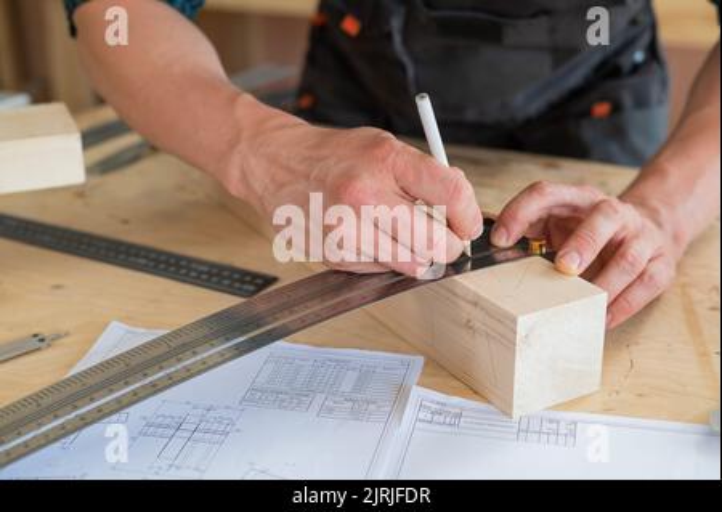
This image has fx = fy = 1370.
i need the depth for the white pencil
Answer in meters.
Roughly 0.887m
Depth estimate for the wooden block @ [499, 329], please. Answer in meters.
Roughly 0.858m
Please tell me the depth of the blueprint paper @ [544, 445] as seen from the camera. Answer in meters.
Roughly 0.833m
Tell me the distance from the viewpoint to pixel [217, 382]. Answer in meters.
Roughly 0.900m
